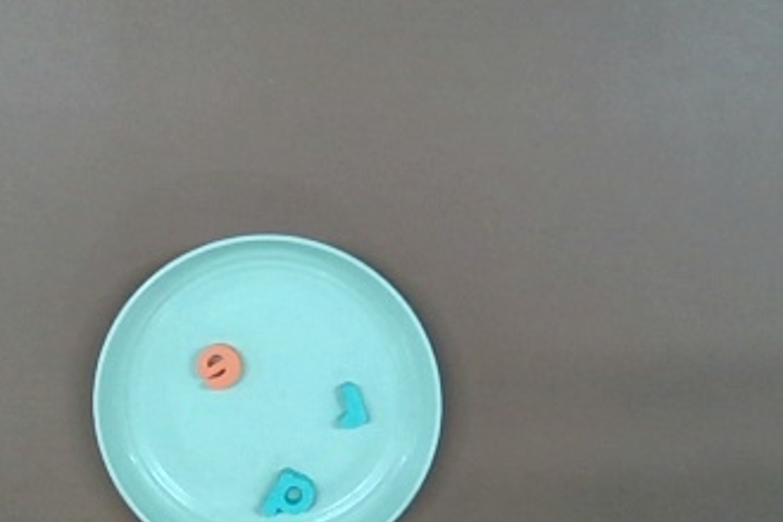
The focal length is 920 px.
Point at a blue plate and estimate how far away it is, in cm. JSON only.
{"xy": [279, 473], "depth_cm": 55.0}
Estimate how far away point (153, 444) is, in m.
0.545
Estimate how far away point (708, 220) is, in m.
0.530
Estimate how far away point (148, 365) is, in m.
0.538
